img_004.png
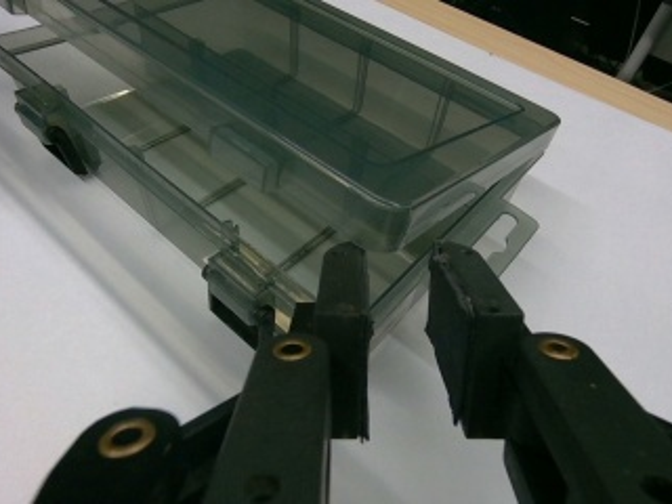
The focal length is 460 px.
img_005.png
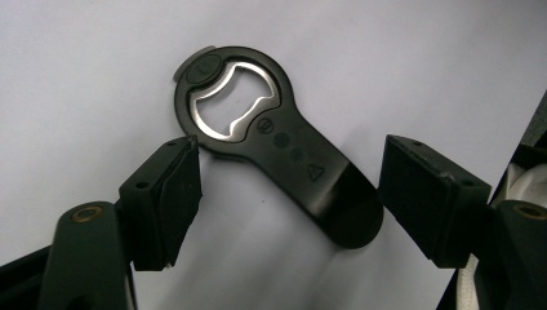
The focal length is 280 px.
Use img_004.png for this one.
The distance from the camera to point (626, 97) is 34.3 centimetres.
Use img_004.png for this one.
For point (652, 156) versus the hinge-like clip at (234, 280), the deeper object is point (652, 156).
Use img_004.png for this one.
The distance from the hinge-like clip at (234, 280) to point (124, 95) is 16.3 centimetres.
